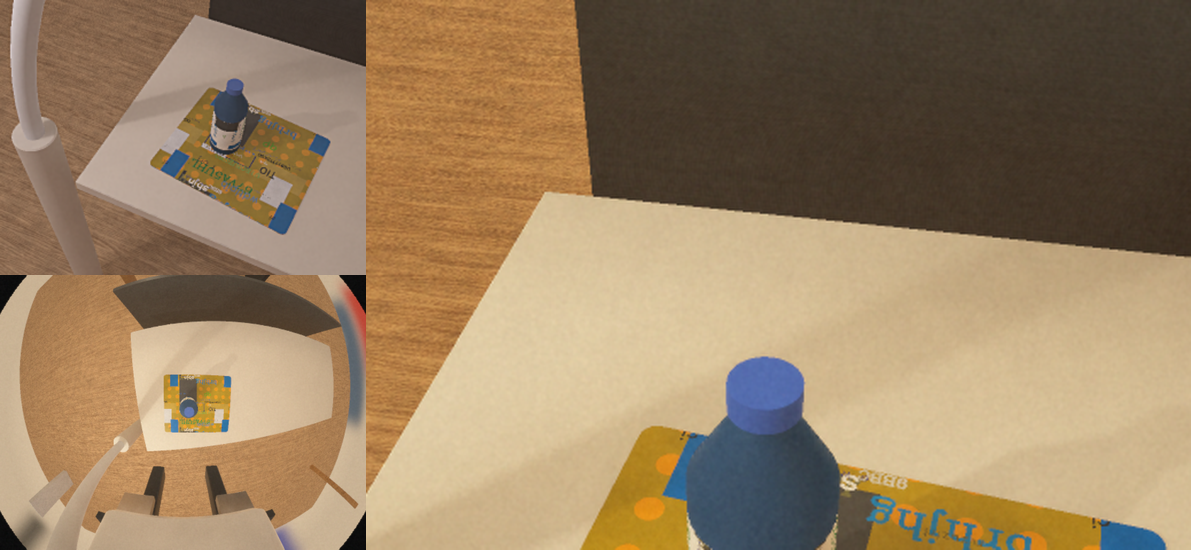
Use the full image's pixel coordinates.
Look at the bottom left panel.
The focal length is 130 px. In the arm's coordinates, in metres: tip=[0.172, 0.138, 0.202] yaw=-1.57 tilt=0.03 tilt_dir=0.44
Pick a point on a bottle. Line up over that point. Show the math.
Bottle: pixel (188, 409)
Spot straight below the gripper: (185, 411)
Error right in the picture ~ 0.009 m
Error up in the picture ~ 0.005 m
Picture right, in the arm's axes = (cos(yaw), sin(yaw)) = (cos(-1.57), sin(-1.57)) = (0.001, -1.000)
Picture up, in the arm's axes = (-sin(yaw), cos(yaw)) = (1.000, 0.001)
Move = error right * picture right + error up * picture up = 0.009 * (0.001, -1.000) + 0.005 * (1.000, 0.001) = (0.005, -0.009) m
New position = tip + move = (0.172, 0.138) + (0.005, -0.009) = (0.177, 0.129) m
Length of the move = sqrt(0.005**2 + (-0.009)**2) = 0.010 m
Lined up to begin with (within 0.02 m)? 0.010 < 0.02, so yes
